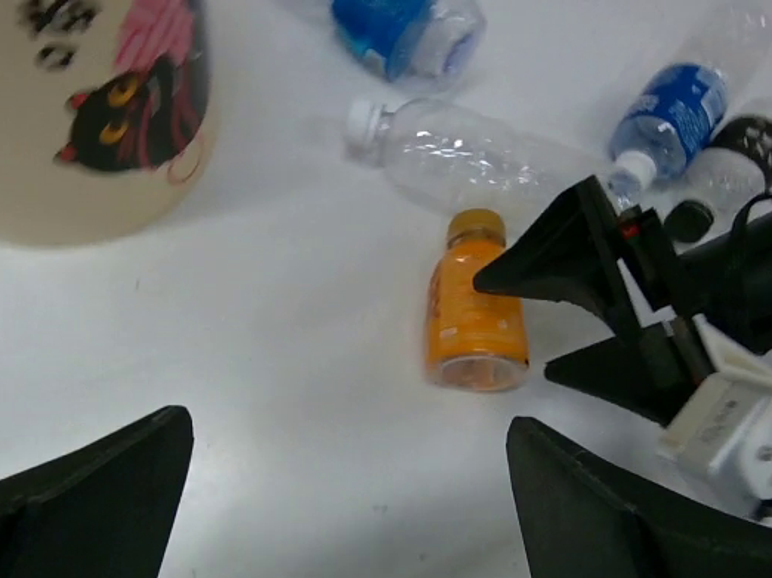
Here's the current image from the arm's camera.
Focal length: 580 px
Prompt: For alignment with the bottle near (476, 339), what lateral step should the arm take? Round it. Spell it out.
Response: Right: seven centimetres

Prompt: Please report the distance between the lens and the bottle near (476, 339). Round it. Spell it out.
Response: Thirty-five centimetres

